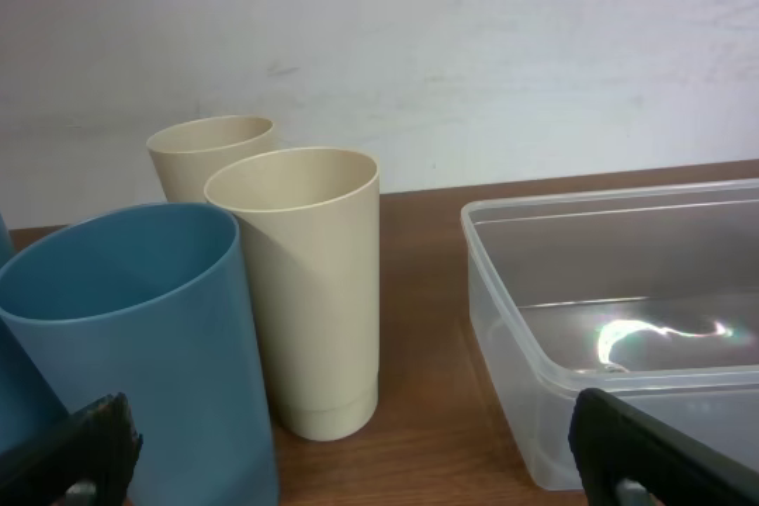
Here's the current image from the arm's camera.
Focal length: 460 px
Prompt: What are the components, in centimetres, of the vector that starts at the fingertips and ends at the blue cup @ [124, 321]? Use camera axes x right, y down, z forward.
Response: (-8.1, -1.0, 6.4)

